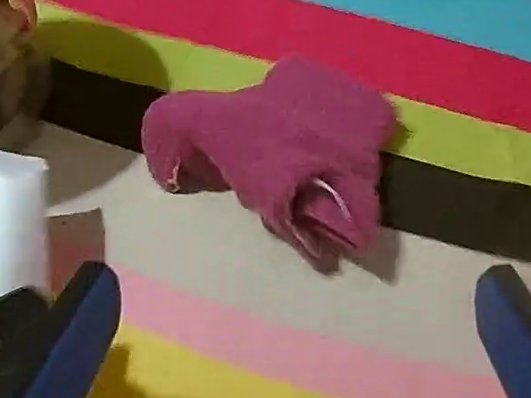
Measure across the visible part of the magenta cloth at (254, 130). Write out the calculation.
Physical size ≈ 10.3 cm
Edges: (177, 92), (377, 191)
Size in the image = √((377 - 177)² + (191 - 92)²) = 223 px
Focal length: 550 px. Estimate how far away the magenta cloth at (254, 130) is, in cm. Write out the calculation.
Depth = focal length · physical size / size in the image = 550 · 10.3 / 223 = 25.4 cm
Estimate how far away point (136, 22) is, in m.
0.344
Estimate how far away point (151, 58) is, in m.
0.323
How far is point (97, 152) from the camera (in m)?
0.272
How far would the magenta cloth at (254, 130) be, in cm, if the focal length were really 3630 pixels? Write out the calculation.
Depth = focal length · physical size / size in the image = 3630 · 10.3 / 223 = 167.7 cm
